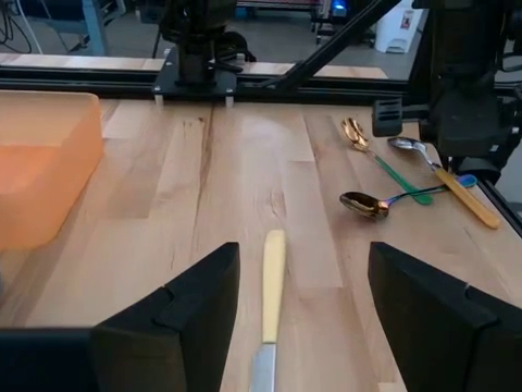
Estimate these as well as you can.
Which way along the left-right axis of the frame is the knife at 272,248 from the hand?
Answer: Left
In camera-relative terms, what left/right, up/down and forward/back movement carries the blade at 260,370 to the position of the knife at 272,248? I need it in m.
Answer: 0.008 meters right; 0.073 meters up; 0.074 meters forward
